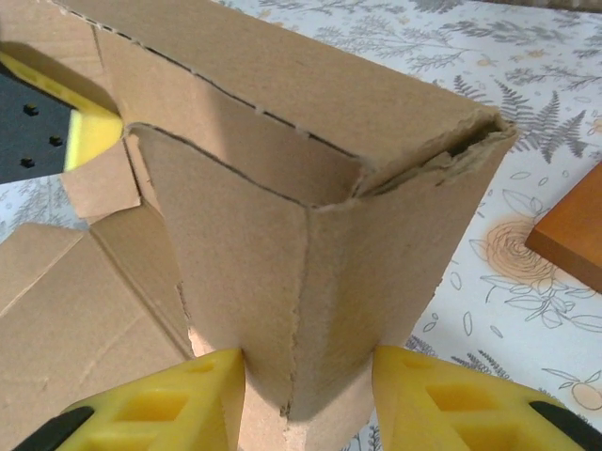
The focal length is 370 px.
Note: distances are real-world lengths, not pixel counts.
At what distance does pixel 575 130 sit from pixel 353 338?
0.265m

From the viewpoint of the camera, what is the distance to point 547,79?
0.287 m

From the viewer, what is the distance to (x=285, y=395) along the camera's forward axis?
8.3cm

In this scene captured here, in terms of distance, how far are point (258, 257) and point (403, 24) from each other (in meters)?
0.389

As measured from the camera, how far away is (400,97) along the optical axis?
68 millimetres

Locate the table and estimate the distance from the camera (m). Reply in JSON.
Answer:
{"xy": [527, 123], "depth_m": 0.264}

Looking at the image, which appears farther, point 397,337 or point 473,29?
point 473,29

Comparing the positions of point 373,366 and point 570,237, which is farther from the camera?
point 570,237

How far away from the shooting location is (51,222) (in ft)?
0.968

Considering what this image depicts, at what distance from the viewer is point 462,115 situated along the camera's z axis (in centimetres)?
6.4

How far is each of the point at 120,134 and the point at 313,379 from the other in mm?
188

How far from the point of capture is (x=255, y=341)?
82 millimetres

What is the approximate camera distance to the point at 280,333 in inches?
2.82

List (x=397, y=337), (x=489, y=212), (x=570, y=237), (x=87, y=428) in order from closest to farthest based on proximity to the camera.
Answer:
1. (x=87, y=428)
2. (x=397, y=337)
3. (x=570, y=237)
4. (x=489, y=212)

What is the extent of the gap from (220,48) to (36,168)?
152mm

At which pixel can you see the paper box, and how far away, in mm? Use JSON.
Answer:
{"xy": [283, 236], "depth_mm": 57}

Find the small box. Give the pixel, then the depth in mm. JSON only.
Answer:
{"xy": [574, 236], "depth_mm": 189}

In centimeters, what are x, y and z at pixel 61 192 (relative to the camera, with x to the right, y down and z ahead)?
(-21.0, -2.9, 31.5)

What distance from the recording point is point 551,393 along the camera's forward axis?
0.542 ft

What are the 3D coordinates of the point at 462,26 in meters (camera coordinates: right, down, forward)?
(0.154, -0.192, 0.352)
